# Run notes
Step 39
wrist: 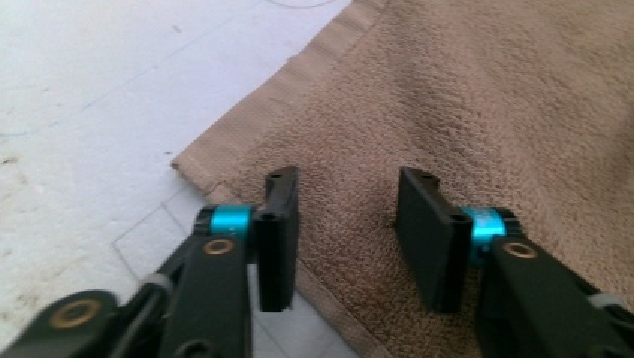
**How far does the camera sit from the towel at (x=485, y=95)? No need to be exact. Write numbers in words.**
twelve centimetres

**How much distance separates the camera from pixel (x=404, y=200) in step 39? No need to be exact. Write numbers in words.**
nine centimetres

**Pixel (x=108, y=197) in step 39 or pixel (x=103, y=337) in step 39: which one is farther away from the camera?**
pixel (x=108, y=197) in step 39

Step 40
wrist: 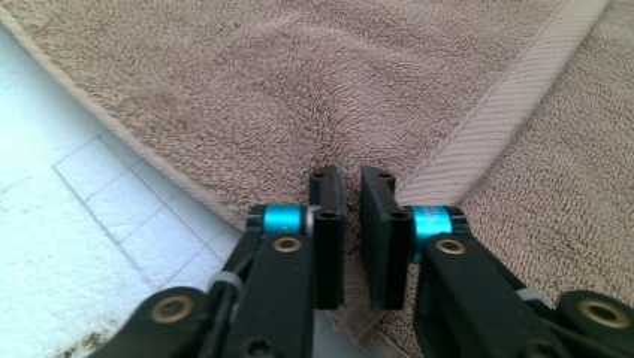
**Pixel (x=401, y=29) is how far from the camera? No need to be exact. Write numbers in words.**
seventeen centimetres

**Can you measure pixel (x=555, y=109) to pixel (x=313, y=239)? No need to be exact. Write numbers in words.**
thirteen centimetres

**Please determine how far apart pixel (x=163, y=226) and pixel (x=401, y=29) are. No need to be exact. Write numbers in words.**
fifteen centimetres

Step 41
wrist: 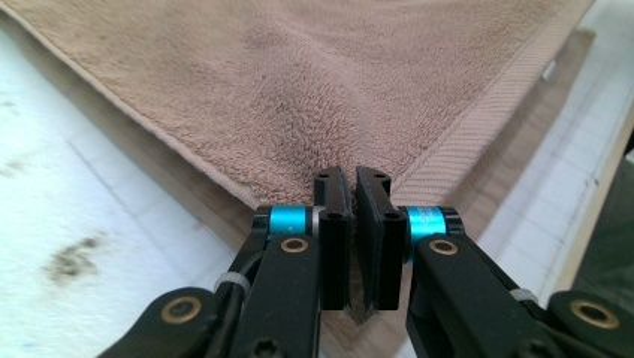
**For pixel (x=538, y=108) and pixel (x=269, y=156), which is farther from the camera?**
pixel (x=538, y=108)

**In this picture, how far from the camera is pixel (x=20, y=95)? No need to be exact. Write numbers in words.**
twenty centimetres

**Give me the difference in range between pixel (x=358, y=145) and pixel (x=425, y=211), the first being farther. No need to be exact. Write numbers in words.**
eight centimetres

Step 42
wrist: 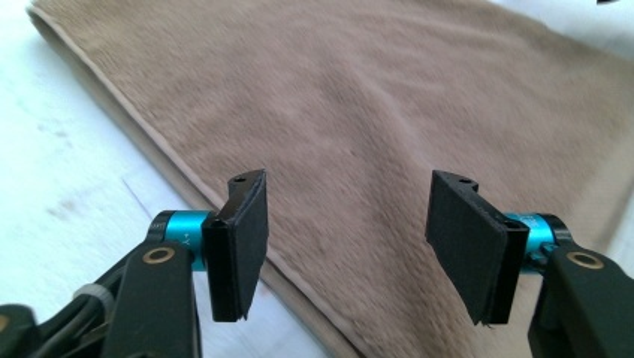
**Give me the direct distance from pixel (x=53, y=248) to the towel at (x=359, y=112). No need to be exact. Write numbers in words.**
eighteen centimetres

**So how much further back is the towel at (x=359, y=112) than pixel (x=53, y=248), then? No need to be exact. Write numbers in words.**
eight centimetres

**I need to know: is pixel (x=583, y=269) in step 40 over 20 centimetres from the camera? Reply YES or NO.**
NO

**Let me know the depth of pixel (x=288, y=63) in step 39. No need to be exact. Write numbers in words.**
fourteen centimetres

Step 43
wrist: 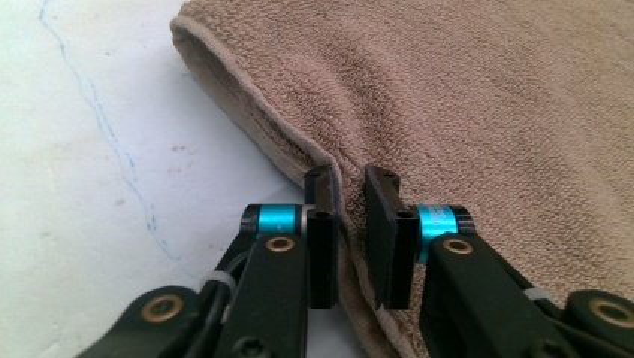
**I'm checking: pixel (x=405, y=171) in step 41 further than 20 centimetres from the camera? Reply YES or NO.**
NO

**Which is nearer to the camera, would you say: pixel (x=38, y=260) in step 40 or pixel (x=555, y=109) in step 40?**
pixel (x=38, y=260) in step 40

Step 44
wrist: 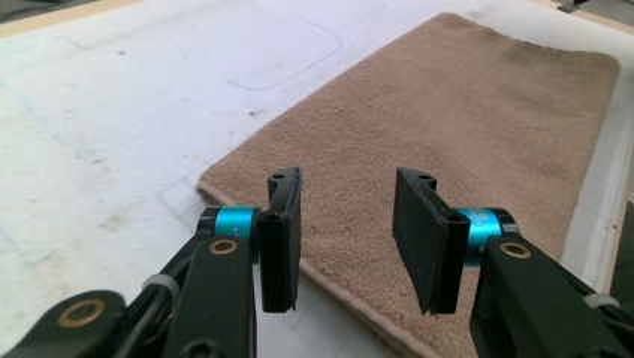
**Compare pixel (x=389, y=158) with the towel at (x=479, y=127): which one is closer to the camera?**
pixel (x=389, y=158)

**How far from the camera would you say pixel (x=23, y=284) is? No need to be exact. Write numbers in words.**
sixteen centimetres

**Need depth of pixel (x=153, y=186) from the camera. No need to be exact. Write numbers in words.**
twenty-one centimetres

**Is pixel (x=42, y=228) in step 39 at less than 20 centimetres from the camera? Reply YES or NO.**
YES

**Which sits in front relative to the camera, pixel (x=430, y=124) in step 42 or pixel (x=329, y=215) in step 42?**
pixel (x=329, y=215) in step 42

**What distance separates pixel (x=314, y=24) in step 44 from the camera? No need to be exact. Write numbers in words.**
thirty-eight centimetres

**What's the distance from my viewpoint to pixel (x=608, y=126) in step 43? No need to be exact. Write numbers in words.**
fourteen centimetres

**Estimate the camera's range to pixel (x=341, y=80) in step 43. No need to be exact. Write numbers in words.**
eleven centimetres

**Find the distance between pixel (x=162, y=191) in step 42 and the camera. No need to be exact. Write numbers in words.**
seventeen centimetres

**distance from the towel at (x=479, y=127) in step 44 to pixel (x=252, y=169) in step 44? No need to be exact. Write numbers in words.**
nineteen centimetres

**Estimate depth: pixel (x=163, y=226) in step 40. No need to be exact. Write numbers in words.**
twelve centimetres

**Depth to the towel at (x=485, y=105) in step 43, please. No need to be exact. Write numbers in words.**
twelve centimetres

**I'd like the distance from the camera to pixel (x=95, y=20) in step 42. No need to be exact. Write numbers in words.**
twenty-four centimetres

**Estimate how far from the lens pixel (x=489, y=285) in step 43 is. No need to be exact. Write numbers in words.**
six centimetres

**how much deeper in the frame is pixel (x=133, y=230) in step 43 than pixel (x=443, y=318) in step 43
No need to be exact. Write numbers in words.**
four centimetres

